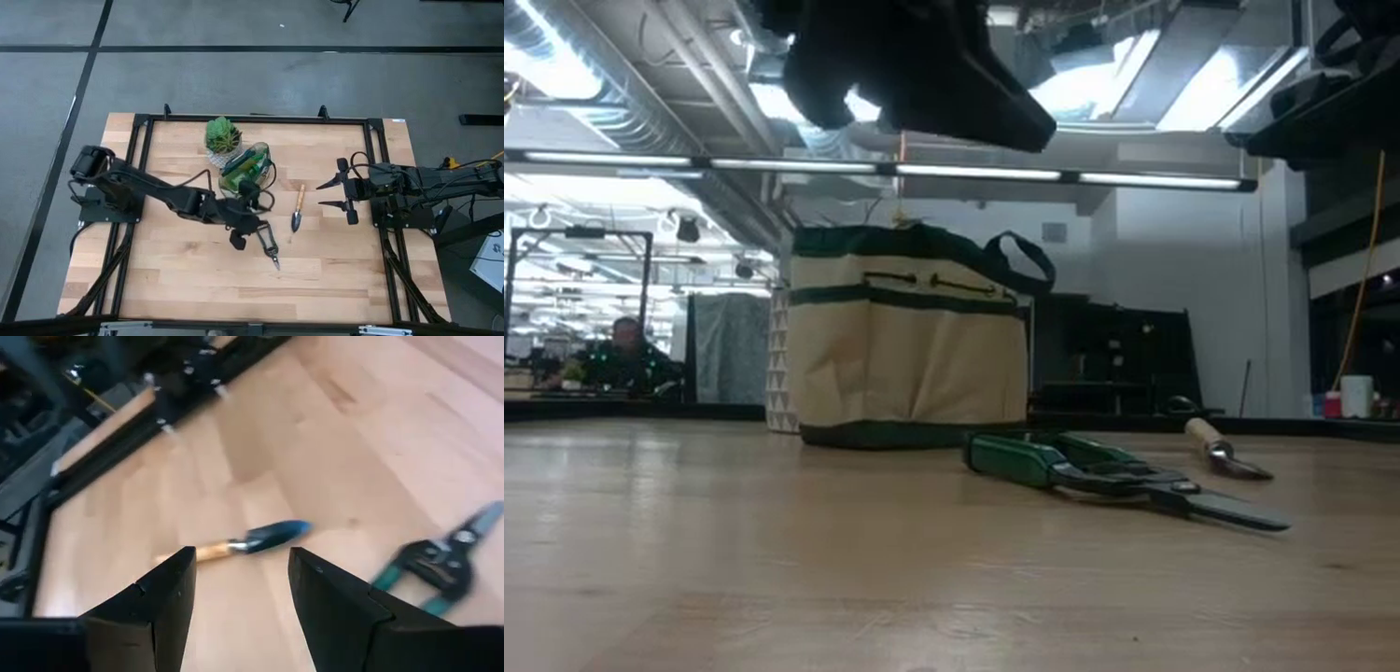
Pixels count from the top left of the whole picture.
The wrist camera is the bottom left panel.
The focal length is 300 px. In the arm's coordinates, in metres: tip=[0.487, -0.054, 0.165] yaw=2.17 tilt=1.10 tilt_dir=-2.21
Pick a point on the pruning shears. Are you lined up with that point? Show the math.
Pruning shears: pixel (440, 561)
Going straight down, the gripper lands at: (352, 650)
Gap right in the image ≈ 0.076 m
Gap up in the image ≈ 0.046 m
Image right, in the arm's axes = (cos(yaw), sin(yaw)) = (cos(2.17), sin(2.17)) = (-0.564, 0.826)
Image up, in the arm's axes = (-sin(yaw), cos(yaw)) = (-0.826, -0.564)
Move = gap right × image right + gap up × image up = 0.076 × (-0.564, 0.826) + 0.046 × (-0.826, -0.564) = (-0.081, 0.037) m
Target = tip + move = (0.487, -0.054) + (-0.081, 0.037) = (0.406, -0.017) m
Length of the move = √((-0.081)² + 0.037²) = 0.089 m
Lined up (within 0.02 m)? 0.089 ≥ 0.02, so no
